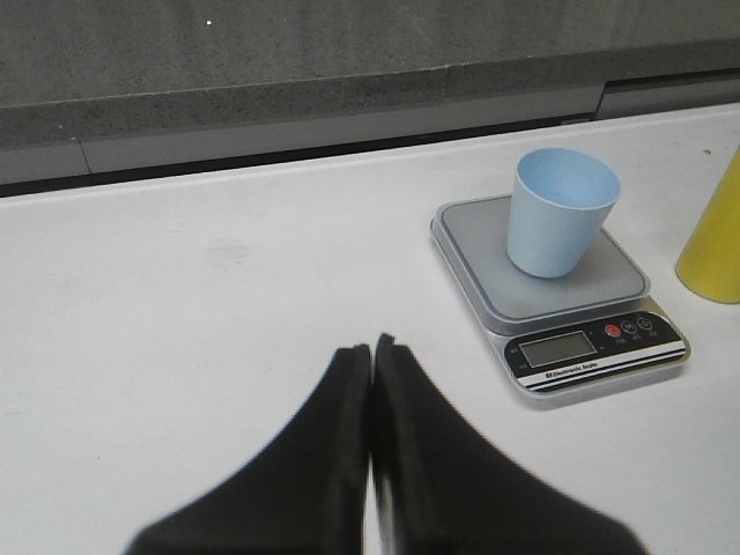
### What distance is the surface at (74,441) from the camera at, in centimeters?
38.3

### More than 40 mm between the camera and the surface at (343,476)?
yes

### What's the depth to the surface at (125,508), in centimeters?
35.2

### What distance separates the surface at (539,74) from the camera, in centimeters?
63.5

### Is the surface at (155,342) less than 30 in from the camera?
yes

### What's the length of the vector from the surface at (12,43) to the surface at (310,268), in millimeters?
406

